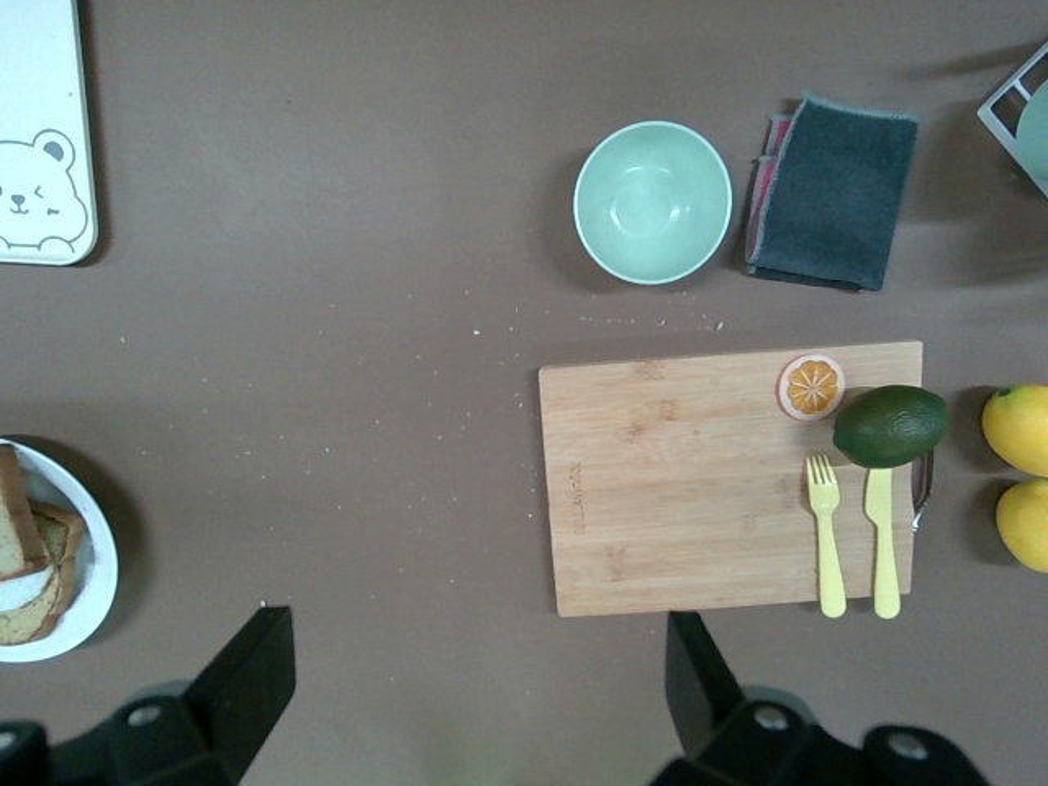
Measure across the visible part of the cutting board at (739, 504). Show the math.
Real span ≈ 23.6 cm
Endpoints: (729, 353), (747, 605)
Apparent span = sqrt((747 - 729)^2 + (605 - 353)^2) = 253 px
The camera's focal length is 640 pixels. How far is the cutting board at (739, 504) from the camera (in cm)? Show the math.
Depth = focal length * real span / apparent span = 640 * 23.6 / 253 = 59.7 cm
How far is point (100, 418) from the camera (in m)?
0.581
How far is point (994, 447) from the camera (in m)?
0.541
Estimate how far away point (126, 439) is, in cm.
58.5
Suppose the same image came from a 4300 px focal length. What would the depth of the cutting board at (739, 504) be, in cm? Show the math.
Depth = focal length * real span / apparent span = 4300 * 23.6 / 253 = 401.1 cm
